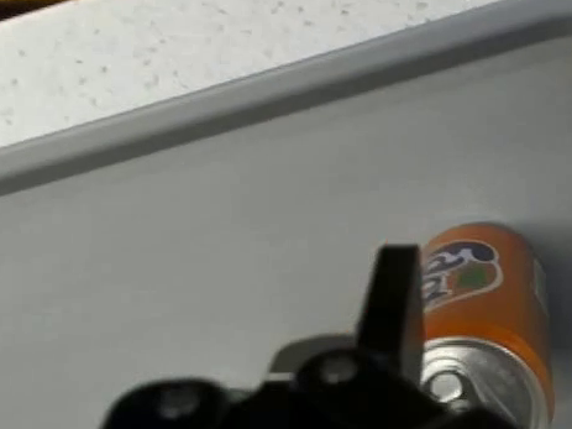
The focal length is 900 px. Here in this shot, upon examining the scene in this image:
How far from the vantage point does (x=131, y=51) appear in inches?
14.99

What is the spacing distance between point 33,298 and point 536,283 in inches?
8.62

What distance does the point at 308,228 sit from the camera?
0.383 metres

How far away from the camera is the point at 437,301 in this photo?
0.976ft

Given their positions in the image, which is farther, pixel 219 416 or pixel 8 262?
pixel 8 262

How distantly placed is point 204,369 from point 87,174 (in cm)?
9.7

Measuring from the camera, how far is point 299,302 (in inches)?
15.53

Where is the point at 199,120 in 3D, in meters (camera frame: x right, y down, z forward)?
(-0.032, -0.037, 0.365)

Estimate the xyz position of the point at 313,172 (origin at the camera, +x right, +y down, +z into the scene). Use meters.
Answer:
(0.012, -0.017, 0.375)

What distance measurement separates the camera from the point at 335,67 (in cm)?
34.3

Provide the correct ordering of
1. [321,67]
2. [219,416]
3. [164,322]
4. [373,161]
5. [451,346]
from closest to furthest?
[219,416], [451,346], [321,67], [373,161], [164,322]

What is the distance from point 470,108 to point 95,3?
0.153 metres

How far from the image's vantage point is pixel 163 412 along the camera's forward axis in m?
0.110

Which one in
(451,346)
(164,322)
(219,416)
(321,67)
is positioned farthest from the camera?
(164,322)

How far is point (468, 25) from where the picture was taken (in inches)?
12.81

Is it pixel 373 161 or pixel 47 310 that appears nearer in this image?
pixel 373 161

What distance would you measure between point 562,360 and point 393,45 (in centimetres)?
15.3

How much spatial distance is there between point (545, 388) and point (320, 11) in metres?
0.171

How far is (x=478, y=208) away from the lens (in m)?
0.362

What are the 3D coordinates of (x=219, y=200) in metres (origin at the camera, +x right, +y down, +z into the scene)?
(-0.026, -0.006, 0.389)

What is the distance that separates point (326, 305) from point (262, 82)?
0.333ft

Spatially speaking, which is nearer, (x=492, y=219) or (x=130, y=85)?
(x=492, y=219)

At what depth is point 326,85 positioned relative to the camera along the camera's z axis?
353 mm
